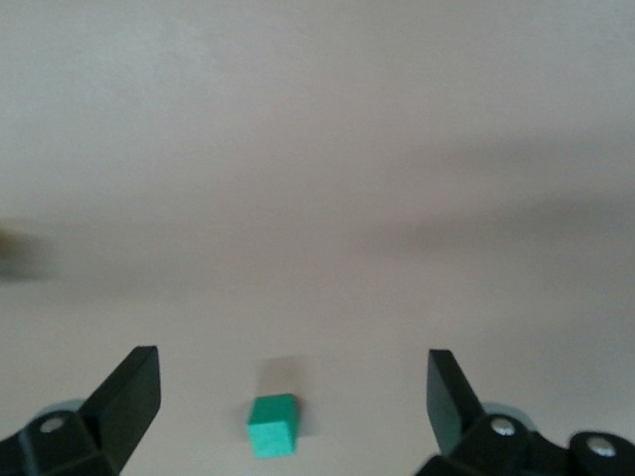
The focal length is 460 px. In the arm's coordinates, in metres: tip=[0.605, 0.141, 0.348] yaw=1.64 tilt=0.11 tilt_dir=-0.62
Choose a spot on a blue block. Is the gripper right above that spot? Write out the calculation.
Blue block: at (274, 419)
Where the gripper would land: (338, 183)
Gap right in the picture ≈ -0.076 m
Gap up in the picture ≈ -0.273 m
Picture right, in the arm's axes = (cos(yaw), sin(yaw)) = (cos(1.64), sin(1.64)) = (-0.069, 0.998)
Picture up, in the arm's axes = (-sin(yaw), cos(yaw)) = (-0.998, -0.069)
Move = gap right × picture right + gap up × picture up = -0.076 × (-0.069, 0.998) + (-0.273) × (-0.998, -0.069) = (0.278, -0.057) m
Target = tip + move = (0.605, 0.141) + (0.278, -0.057) = (0.883, 0.084) m
Distance to move = √(0.278² + (-0.057)²) = 0.284 m
Lined up (within 0.02 m)? 0.284 ≥ 0.02, so no
